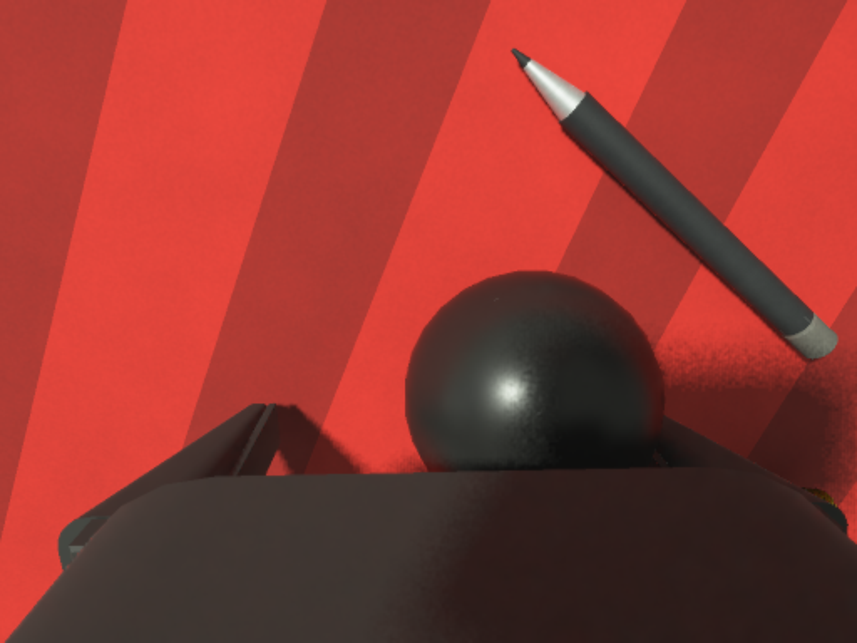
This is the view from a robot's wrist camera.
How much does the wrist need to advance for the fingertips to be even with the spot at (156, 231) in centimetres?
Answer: Approx. 0.5 centimeters.
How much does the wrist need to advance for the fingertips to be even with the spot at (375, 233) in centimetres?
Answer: Approx. 0.5 centimeters.
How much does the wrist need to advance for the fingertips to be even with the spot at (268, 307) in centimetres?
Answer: Approx. 0.5 centimeters.
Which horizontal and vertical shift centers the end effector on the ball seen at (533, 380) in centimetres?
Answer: Just 1.0 centimeters to the right and 2.4 centimeters up.
